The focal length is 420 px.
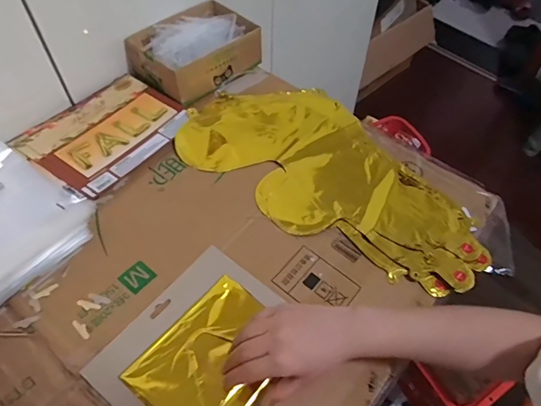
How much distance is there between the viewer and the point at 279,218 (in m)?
0.564

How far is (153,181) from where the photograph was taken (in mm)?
604

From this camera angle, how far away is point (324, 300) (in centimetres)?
50.0

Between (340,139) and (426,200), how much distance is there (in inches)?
6.34

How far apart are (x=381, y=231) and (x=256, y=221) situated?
17.0cm

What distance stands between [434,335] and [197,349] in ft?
0.809

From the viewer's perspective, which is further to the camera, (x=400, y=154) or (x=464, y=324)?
(x=400, y=154)

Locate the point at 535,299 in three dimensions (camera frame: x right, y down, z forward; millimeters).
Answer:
(514, 186, 778)

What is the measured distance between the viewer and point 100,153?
619 millimetres

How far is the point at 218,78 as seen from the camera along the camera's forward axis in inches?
27.58

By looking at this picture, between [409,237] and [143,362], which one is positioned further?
[409,237]

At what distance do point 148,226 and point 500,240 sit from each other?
473 mm

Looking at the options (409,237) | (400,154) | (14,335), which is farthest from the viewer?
(400,154)

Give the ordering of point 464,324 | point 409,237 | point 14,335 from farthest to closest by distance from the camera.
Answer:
point 409,237
point 14,335
point 464,324

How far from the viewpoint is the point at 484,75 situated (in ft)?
7.349

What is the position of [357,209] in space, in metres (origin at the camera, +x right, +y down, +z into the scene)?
(0.121, 0.009, 0.574)

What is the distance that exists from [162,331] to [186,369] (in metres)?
0.052

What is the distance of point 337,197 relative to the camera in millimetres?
584

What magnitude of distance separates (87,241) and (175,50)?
0.339 m

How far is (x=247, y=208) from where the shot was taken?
56.8 centimetres

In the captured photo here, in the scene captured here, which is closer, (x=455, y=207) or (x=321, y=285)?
(x=321, y=285)

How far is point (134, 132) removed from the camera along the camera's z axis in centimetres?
64.8

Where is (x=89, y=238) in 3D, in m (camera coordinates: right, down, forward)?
(-0.224, 0.044, 0.542)
